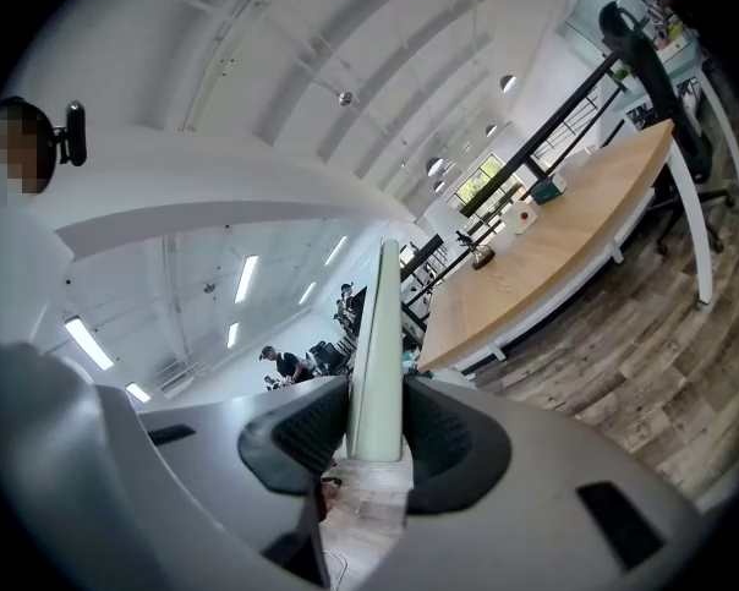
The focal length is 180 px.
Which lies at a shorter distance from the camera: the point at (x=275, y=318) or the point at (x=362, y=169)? point at (x=362, y=169)
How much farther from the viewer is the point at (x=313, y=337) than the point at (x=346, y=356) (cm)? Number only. 99
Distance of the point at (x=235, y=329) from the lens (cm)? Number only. 423
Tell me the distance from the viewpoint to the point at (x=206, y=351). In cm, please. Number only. 452
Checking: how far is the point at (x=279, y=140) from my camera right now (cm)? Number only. 218
